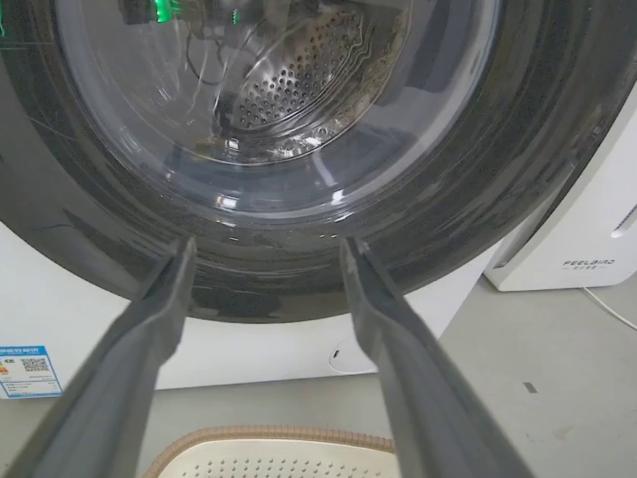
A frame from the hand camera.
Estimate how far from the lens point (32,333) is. It's about 36.6 centimetres away.
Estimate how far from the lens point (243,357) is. It's about 48.3 centimetres away.
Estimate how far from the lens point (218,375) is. It's about 49.8 centimetres away.
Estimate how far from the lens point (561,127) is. It's about 30.9 centimetres away.
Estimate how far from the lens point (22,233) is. It's about 26.1 centimetres away.
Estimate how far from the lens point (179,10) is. It's about 26.3 centimetres away.
